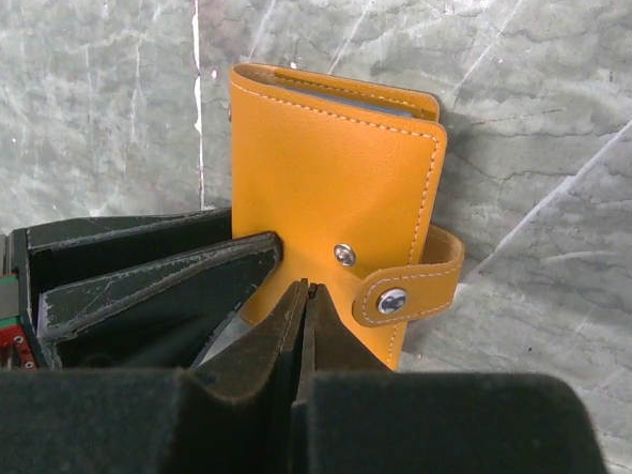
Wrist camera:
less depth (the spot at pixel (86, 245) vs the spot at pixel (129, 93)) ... the spot at pixel (86, 245)
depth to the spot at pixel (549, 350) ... 153 mm
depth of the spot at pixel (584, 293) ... 138 mm
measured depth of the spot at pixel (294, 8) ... 145 mm
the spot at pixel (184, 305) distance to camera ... 165 mm
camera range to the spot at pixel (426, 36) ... 129 mm
